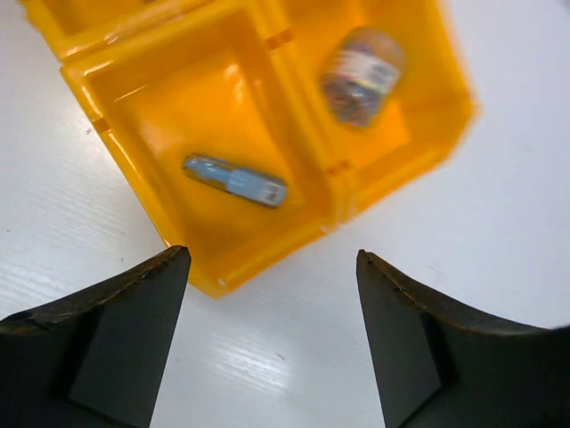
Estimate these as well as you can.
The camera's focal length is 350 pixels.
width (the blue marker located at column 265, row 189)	0.02 m
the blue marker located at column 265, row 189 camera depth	0.28 m
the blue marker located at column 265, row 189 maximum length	0.08 m
